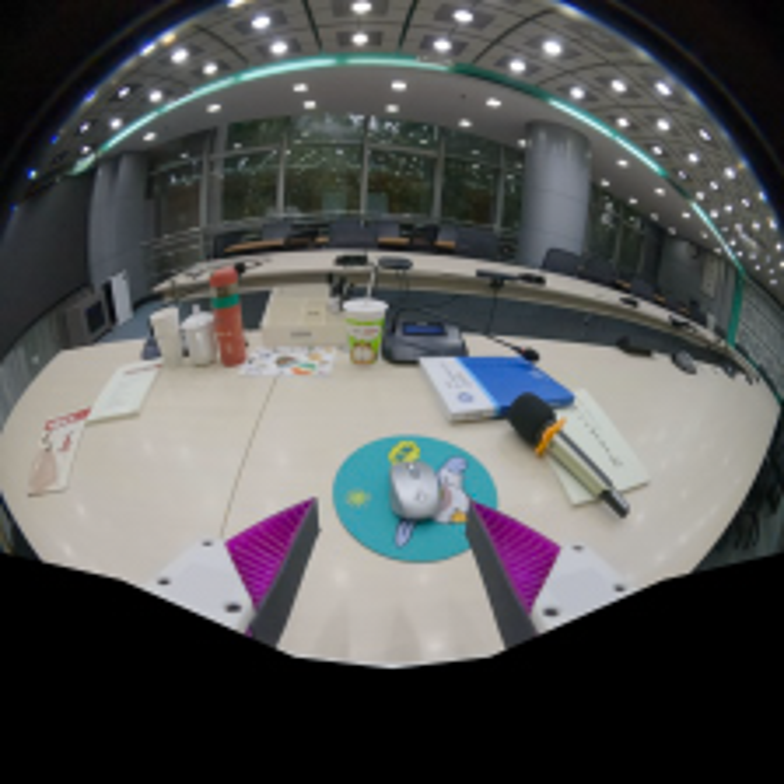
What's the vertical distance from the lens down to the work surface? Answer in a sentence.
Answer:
The camera is at 32.4 cm.
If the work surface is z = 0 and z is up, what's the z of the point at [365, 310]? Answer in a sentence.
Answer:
It's 13.0 cm up.
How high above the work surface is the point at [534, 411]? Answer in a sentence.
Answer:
Its height is 6.5 cm.
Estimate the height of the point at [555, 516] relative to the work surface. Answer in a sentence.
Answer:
It's 0.0 cm up.
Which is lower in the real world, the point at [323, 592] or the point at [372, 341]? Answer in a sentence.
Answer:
It's the point at [323, 592].
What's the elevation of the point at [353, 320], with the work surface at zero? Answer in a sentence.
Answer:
Its height is 11.0 cm.
